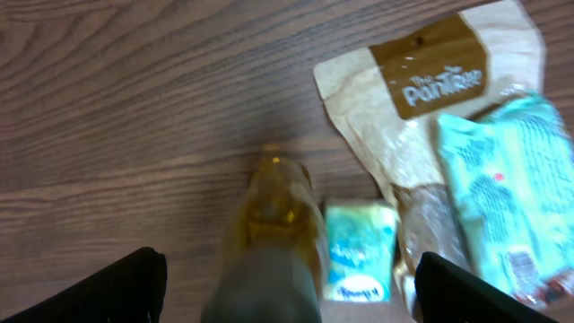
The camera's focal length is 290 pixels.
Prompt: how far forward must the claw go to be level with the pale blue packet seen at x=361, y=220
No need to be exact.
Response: 9 centimeters

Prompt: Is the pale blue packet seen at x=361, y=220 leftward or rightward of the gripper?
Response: right

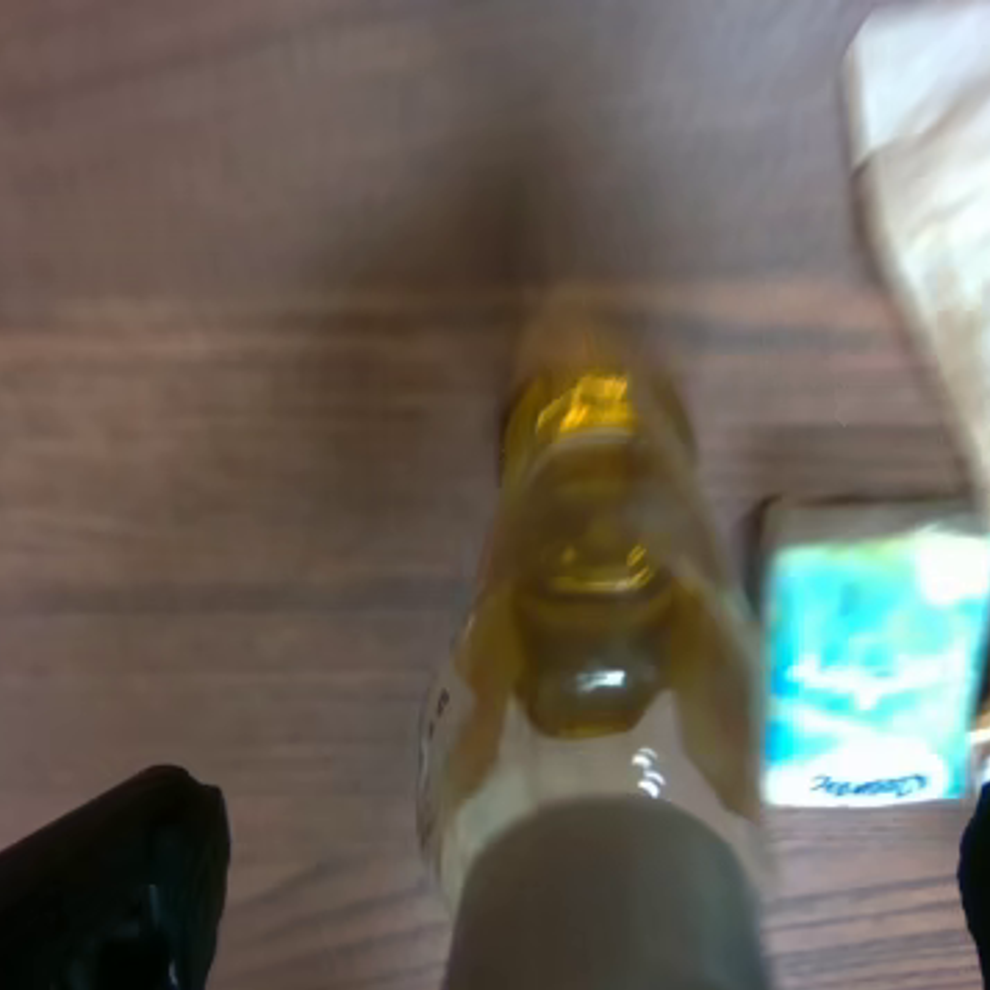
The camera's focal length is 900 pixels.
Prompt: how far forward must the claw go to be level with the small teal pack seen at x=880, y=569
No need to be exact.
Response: 10 centimeters

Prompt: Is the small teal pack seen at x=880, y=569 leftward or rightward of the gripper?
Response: right

